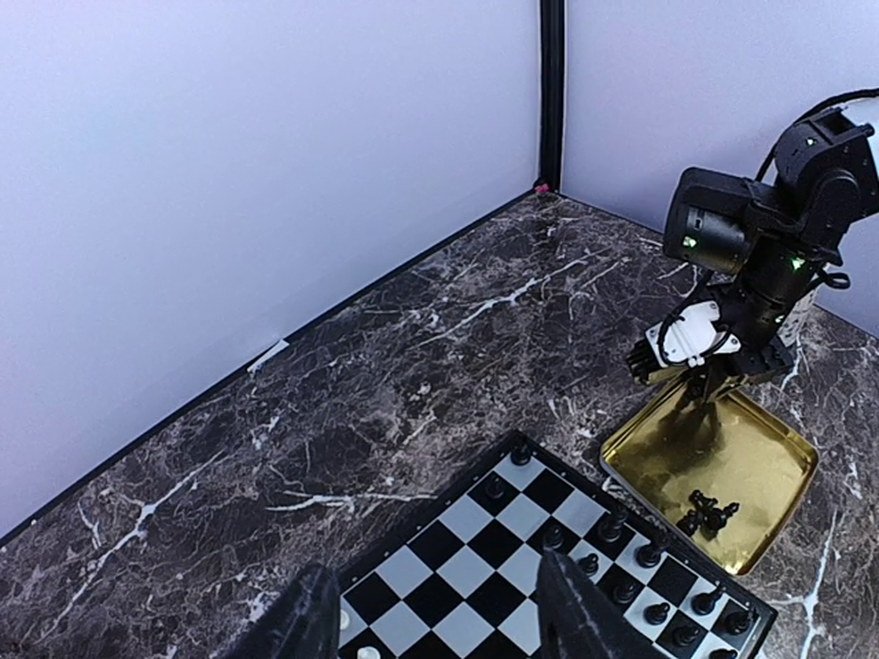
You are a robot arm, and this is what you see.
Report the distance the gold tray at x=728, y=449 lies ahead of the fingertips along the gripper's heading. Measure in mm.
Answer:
235 millimetres
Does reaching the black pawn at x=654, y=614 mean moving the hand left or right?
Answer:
right
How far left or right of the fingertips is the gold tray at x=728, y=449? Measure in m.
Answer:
0.279 metres right
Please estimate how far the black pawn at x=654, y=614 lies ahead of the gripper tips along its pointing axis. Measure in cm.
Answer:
9.9 centimetres
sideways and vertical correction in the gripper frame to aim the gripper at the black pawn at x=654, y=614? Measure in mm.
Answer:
156 millimetres right / 202 millimetres down
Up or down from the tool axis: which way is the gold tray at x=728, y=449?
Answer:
down
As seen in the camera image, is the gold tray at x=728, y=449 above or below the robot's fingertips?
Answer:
above
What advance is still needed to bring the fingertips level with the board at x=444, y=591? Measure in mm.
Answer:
141 millimetres
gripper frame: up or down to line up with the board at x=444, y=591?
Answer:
down
